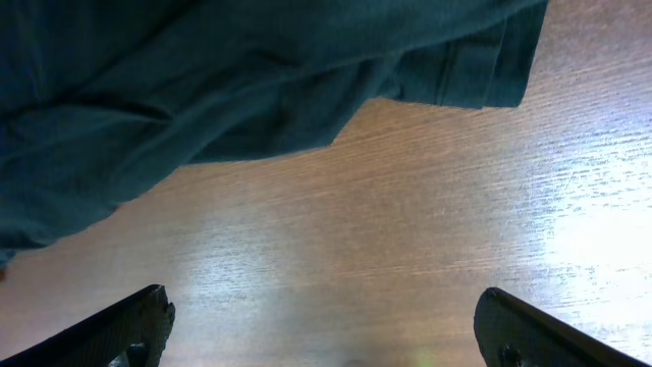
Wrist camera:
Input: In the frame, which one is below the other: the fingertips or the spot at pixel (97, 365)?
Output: the spot at pixel (97, 365)
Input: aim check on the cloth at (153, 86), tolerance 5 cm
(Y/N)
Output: N
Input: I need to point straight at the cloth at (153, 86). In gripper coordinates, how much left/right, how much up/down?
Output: left 11.6 cm and up 3.8 cm
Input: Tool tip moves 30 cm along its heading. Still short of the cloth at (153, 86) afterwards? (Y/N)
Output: N
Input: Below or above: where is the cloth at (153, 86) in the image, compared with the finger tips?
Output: above
